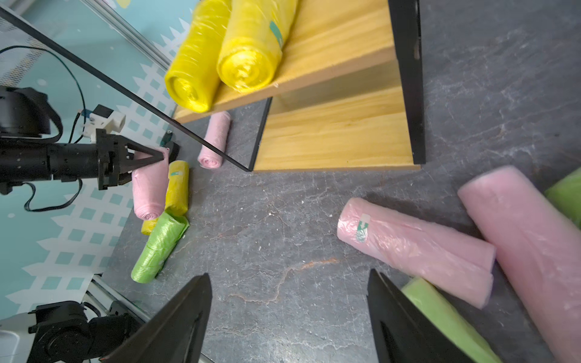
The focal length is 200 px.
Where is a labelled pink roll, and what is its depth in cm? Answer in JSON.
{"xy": [513, 195], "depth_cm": 16.5}
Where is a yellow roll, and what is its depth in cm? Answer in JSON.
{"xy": [261, 19], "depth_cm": 16.6}
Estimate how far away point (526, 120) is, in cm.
21.9
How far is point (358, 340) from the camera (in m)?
0.22
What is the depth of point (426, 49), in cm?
31.5
